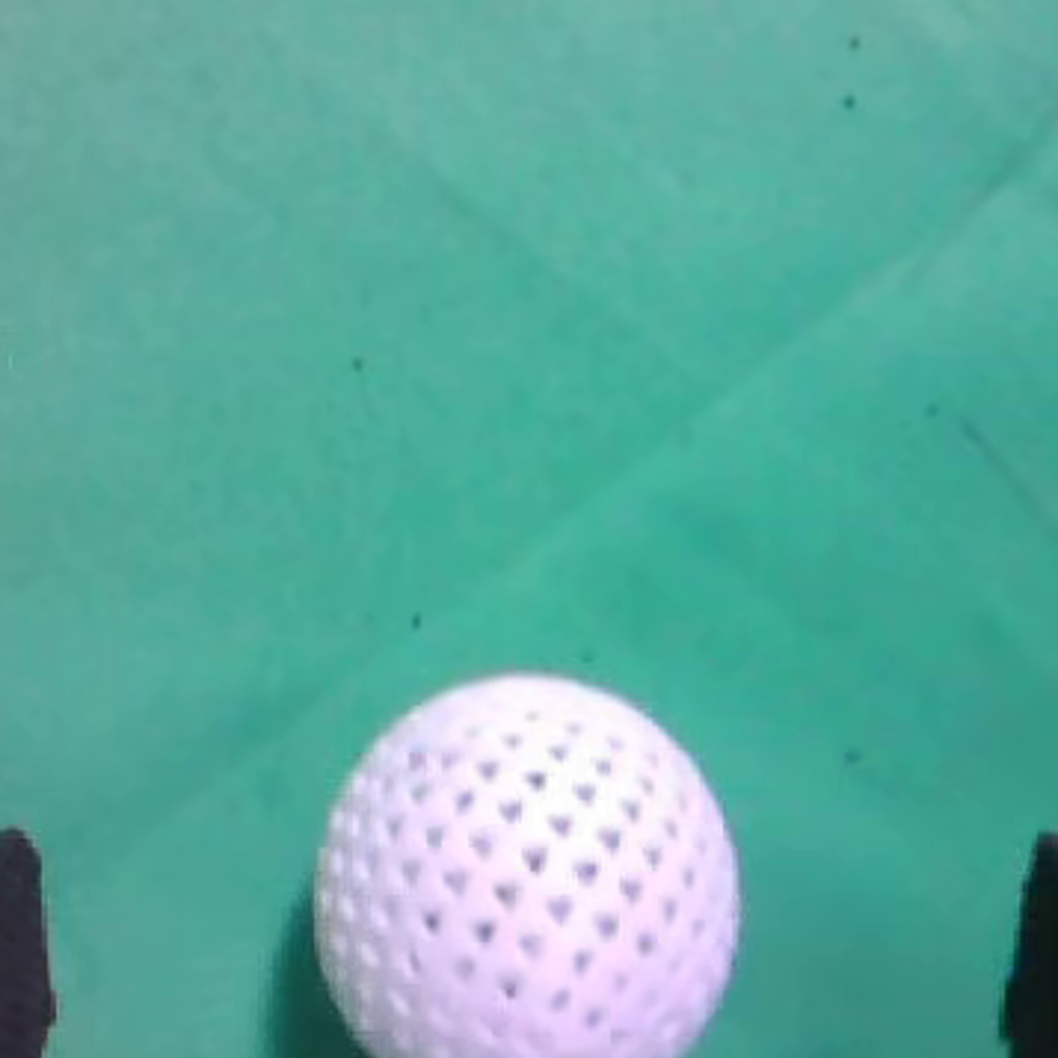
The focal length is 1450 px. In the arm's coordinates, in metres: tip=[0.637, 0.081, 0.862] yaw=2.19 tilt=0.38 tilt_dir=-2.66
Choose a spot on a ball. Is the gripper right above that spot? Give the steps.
Ball: pixel (526, 899)
Going straight down, the gripper lands at: (540, 930)
Offset right in the picture ≈ -0.002 m
Offset up in the picture ≈ 0.003 m
Picture right, in the arm's axes = (cos(yaw), sin(yaw)) = (cos(2.19), sin(2.19)) = (-0.580, 0.814)
Picture up, in the arm's axes = (-sin(yaw), cos(yaw)) = (-0.814, -0.580)
Move = offset right · picture right + offset up · picture up = -0.002 · (-0.580, 0.814) + 0.003 · (-0.814, -0.580) = (-0.001, -0.003) m
Goal = tip + move = (0.637, 0.081) + (-0.001, -0.003) = (0.636, 0.078) m
Distance to move = √((-0.001)² + (-0.003)²) = 0.003 m
Lined up (within 0.02 m)? 0.003 < 0.02, so yes
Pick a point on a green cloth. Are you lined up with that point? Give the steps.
Green cloth: pixel (155, 336)
Going straight down, the gripper lands at: (540, 930)
Offset right in the picture ≈ -0.041 m
Offset up in the picture ≈ 0.056 m
Picture right, in the arm's axes = (cos(yaw), sin(yaw)) = (cos(2.19), sin(2.19)) = (-0.580, 0.814)
Picture up, in the arm's axes = (-sin(yaw), cos(yaw)) = (-0.814, -0.580)
Move = offset right · picture right + offset up · picture up = -0.041 · (-0.580, 0.814) + 0.056 · (-0.814, -0.580) = (-0.022, -0.066) m
Goal = tip + move = (0.637, 0.081) + (-0.022, -0.066) = (0.615, 0.015) m
Distance to move = √((-0.022)² + (-0.066)²) = 0.070 m
Lined up (within 0.02 m)? 0.070 ≥ 0.02, so no
